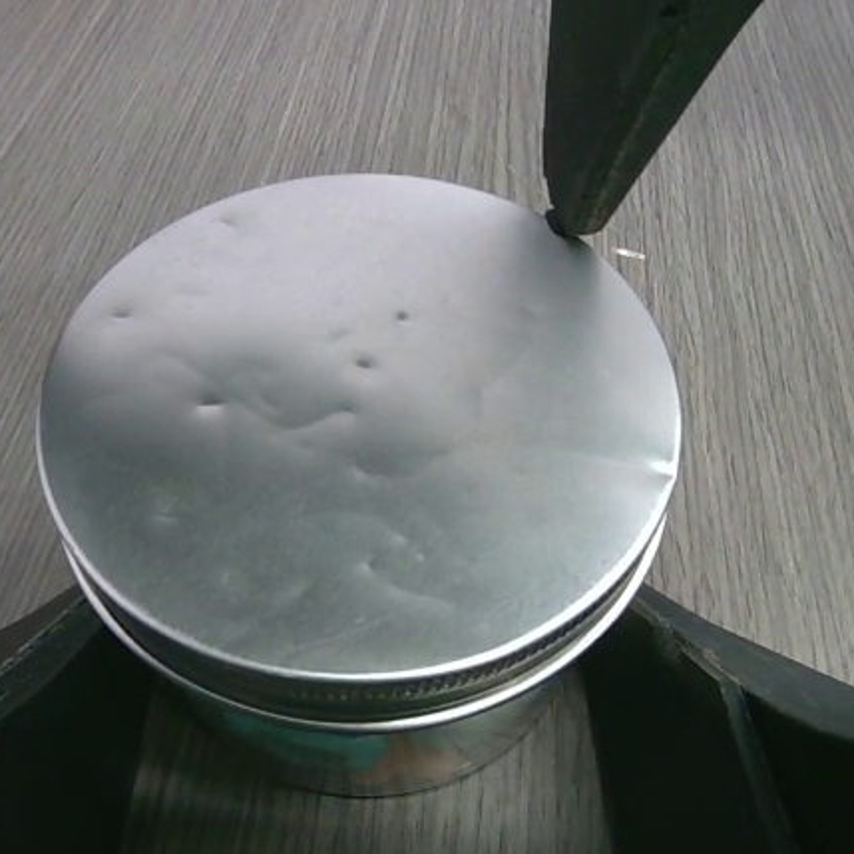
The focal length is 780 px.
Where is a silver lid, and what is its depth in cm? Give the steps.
Position in the image: (359, 419)
Edge pixels: (40, 435), (677, 445)
Size in the image = sqrt((677 - 40)^2 + (445 - 435)^2) = 637 px
Physical size ≈ 7.7 cm
Depth = focal length * physical size / size in the image = 780 * 7.7 / 637 = 9.4 cm
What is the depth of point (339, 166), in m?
0.232
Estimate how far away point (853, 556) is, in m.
0.158
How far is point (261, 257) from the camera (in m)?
0.109
